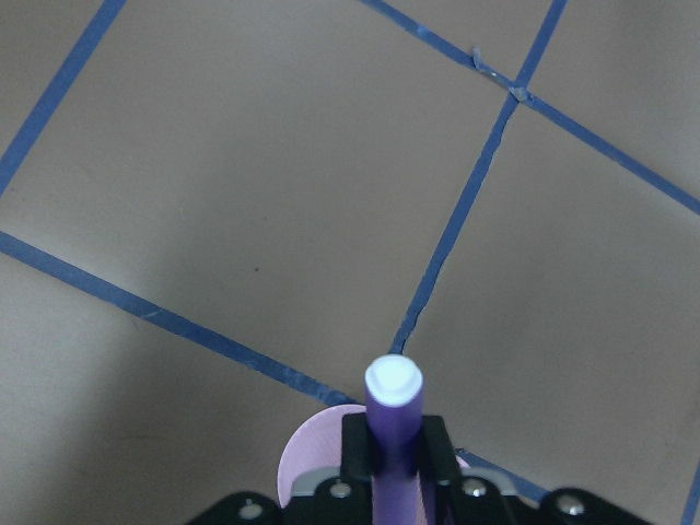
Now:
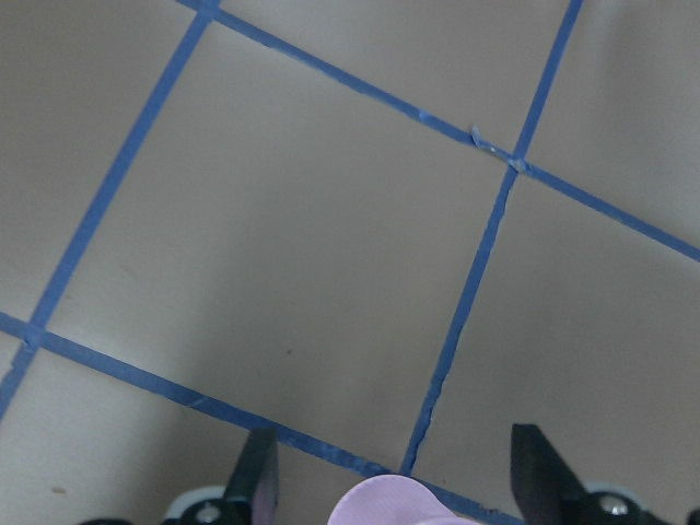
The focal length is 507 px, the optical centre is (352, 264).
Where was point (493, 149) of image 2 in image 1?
[494, 74]
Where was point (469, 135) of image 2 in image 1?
[470, 56]
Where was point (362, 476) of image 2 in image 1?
[325, 404]
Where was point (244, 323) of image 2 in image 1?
[208, 234]
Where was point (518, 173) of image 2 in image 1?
[519, 102]
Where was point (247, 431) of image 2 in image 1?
[204, 348]
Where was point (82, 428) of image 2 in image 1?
[22, 331]
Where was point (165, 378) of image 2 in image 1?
[118, 286]
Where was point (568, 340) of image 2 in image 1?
[554, 284]
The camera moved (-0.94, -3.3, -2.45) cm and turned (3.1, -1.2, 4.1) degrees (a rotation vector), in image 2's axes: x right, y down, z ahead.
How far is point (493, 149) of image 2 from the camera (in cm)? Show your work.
In image 1: (494, 74)
Lens distortion: small
Without the rotation = (494, 74) rotated by (-3.1, 1.2, -4.1) degrees = (490, 94)
Parallax in y = 94 - 149 = -55 px
Pixels from centre = 94 - 264 = -170 px
Depth = (focal length * move down - pixels from centre * move ahead) / parallax = (507 * (-3.3) - (-170) * (-2.45)) / (-55) = (-1673.1 - 416.5) / (-55) = -2089.6 / (-55) = 38.0 cm
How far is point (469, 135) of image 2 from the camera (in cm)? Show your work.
In image 1: (470, 56)
Lens distortion: small
Without the rotation = (470, 56) rotated by (-3.1, 1.2, -4.1) degrees = (465, 78)
Parallax in y = 78 - 135 = -57 px
Pixels from centre = 78 - 264 = -186 px
Depth = (focal length * move down - pixels from centre * move ahead) / parallax = (507 * (-3.3) - (-186) * (-2.45)) / (-57) = (-1673.1 - 455.7) / (-57) = -2128.8 / (-57) = 37.3 cm
